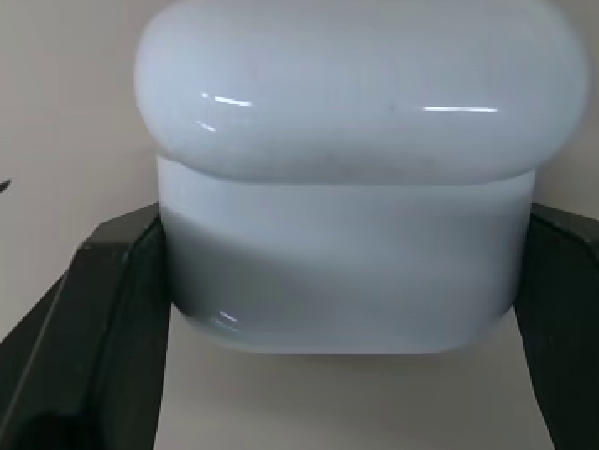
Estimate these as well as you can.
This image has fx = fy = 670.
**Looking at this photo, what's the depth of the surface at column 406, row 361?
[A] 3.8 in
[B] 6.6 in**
[A] 3.8 in

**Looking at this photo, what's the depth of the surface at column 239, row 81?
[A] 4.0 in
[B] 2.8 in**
[B] 2.8 in

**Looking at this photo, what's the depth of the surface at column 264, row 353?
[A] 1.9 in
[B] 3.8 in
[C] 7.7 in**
[B] 3.8 in

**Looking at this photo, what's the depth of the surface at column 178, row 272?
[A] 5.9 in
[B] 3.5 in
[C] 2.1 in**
[B] 3.5 in

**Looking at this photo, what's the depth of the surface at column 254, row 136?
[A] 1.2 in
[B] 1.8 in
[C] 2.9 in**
[C] 2.9 in

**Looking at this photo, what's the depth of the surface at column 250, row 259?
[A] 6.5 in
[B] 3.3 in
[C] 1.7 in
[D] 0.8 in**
[B] 3.3 in

